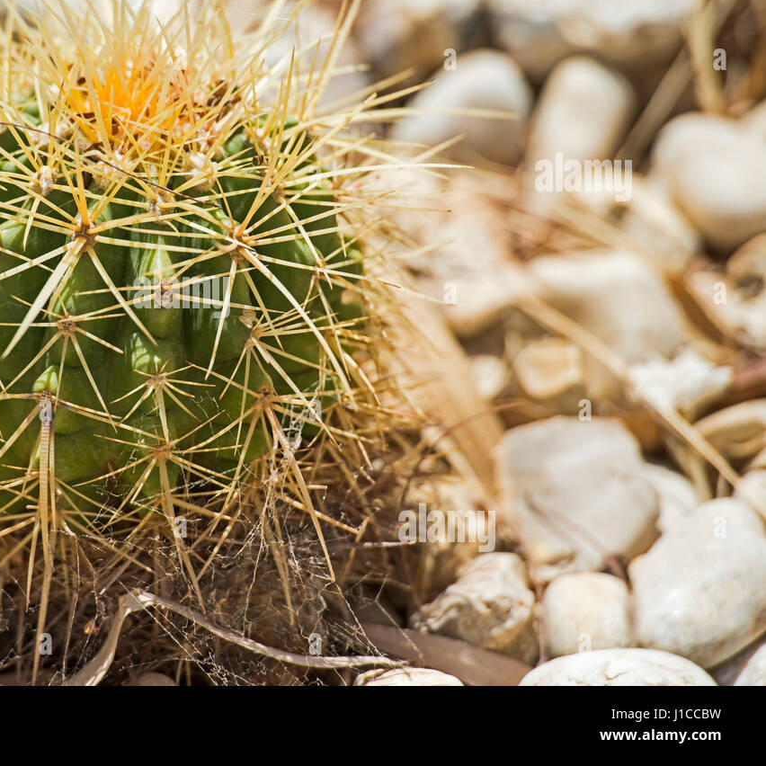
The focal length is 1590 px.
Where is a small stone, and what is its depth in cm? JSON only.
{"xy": [619, 671], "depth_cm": 39.5}
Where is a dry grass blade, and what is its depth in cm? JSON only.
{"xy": [215, 629], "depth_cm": 38.2}
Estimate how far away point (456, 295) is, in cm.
56.7
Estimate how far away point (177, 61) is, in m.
0.40
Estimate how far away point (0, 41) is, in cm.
42.4
